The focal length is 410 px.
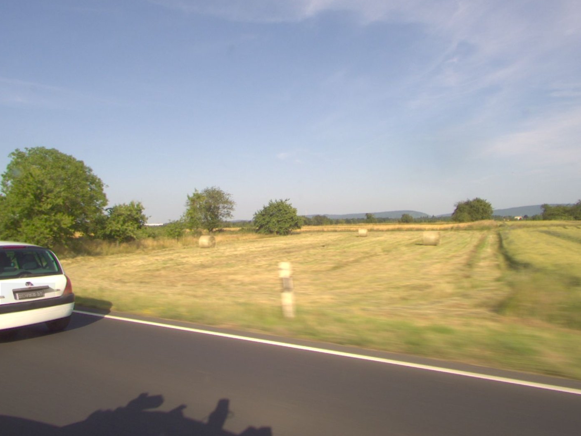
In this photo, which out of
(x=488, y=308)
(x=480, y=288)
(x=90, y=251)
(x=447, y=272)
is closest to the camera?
(x=488, y=308)

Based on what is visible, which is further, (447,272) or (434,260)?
(434,260)

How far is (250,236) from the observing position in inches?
2697

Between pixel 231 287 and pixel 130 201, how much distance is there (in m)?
37.0

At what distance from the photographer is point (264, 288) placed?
1435 centimetres

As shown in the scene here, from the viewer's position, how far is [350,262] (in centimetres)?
2356

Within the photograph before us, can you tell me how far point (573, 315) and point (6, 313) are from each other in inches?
366

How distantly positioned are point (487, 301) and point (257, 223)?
69.4 metres

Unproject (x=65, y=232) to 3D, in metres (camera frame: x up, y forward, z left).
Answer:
(-1.11, 32.68, 18.69)

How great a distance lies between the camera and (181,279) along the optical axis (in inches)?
709

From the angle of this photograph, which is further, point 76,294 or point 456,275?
point 456,275

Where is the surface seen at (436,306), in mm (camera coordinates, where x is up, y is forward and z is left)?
(-2123, 10330, -3645)

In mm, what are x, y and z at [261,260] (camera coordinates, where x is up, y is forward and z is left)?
(-2784, 27082, 1962)

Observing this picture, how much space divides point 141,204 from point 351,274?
3571 centimetres

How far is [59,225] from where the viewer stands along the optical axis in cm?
2914

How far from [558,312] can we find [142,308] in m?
8.05

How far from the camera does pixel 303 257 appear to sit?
28921 millimetres

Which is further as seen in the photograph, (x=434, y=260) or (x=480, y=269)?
(x=434, y=260)

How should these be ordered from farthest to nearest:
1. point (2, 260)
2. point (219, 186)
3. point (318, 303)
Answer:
1. point (219, 186)
2. point (318, 303)
3. point (2, 260)

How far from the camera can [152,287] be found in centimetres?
1501

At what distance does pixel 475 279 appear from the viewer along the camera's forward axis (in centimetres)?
1507

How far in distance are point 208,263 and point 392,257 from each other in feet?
39.6

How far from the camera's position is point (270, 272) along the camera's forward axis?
19.5 metres
